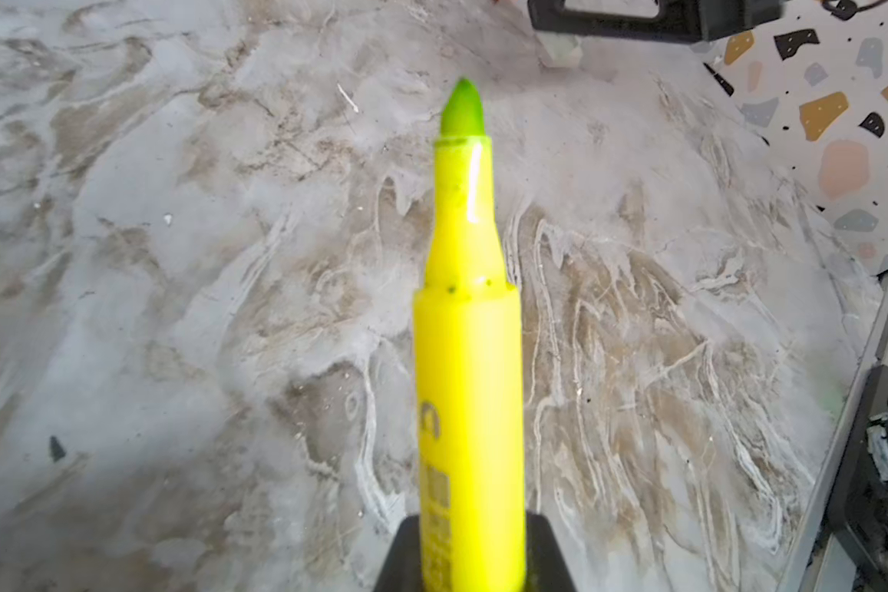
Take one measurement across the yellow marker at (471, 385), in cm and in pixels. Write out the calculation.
Actual size ~ 1.4 cm
Opposite edges: (417, 387), (521, 385)
Apparent size = sqrt((521 - 417)**2 + (387 - 385)**2) = 104 px
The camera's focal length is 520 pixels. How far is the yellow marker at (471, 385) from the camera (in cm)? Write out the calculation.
Distance = focal length * actual size / apparent size = 520 * 1.4 / 104 = 7.0 cm
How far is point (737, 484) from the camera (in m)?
0.280
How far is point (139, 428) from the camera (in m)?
0.154
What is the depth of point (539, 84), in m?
0.375
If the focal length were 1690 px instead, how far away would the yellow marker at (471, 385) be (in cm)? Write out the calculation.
Distance = focal length * actual size / apparent size = 1690 * 1.4 / 104 = 22.8 cm
